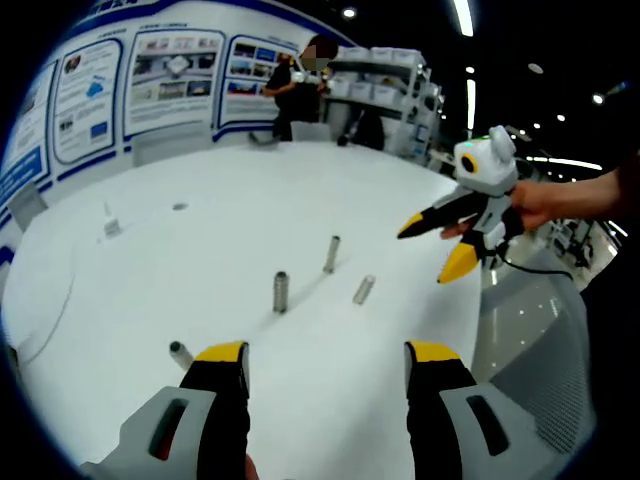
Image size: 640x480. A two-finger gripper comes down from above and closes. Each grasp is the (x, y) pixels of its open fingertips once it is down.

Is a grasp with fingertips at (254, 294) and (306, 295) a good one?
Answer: Yes

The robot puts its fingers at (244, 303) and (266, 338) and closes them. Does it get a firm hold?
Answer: No

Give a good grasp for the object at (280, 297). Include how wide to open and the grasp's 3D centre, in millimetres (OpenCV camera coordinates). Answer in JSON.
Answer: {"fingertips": [[272, 285], [289, 305]], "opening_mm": 33, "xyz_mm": [-47, 55, 223]}

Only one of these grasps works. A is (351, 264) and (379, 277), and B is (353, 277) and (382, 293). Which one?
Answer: B

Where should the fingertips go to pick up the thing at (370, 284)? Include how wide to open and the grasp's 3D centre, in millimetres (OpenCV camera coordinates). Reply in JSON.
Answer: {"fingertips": [[352, 284], [376, 295]], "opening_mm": 37, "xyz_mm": [56, 62, 284]}

